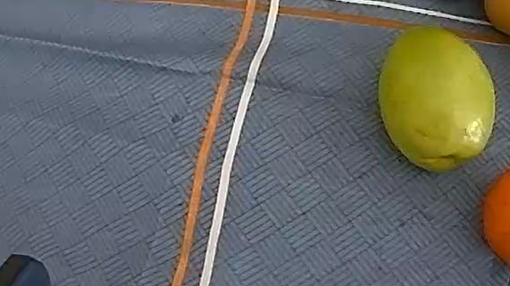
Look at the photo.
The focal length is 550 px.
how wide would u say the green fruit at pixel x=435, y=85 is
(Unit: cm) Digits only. 3.7
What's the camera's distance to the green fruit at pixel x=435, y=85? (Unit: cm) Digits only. 16.2
